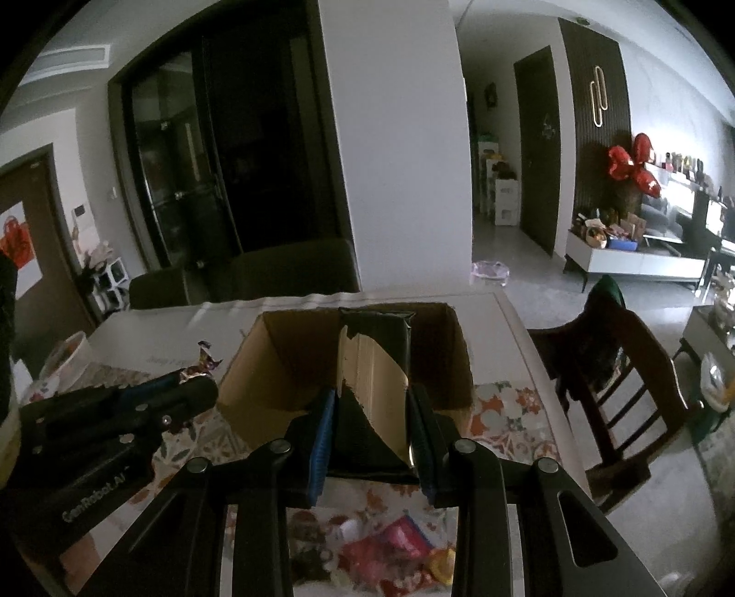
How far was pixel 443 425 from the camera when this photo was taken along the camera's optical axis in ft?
0.29

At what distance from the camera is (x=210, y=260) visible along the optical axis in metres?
1.65

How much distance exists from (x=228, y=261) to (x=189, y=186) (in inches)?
22.66

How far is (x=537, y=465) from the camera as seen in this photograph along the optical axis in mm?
63

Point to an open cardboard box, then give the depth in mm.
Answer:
(461, 340), 251 mm

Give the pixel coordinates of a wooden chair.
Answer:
(619, 367)

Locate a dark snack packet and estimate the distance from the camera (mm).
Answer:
[375, 362], 123 mm

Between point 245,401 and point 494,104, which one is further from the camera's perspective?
point 494,104

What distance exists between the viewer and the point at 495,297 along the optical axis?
576mm

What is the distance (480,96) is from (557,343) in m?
4.29

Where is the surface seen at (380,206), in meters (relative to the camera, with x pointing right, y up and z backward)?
(0.040, 0.521, -1.275)

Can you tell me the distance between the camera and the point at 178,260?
1.67 meters

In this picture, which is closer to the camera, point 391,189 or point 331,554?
point 331,554

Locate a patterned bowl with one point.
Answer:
(62, 362)

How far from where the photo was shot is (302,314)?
1.089ft

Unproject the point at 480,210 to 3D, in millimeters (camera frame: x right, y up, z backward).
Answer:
(1466, 1440, -3457)

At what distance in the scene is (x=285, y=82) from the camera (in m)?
1.09

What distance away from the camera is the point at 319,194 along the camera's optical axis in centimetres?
142.2

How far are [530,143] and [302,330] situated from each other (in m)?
3.24

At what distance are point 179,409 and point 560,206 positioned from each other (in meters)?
2.76

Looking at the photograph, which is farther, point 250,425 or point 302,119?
point 302,119
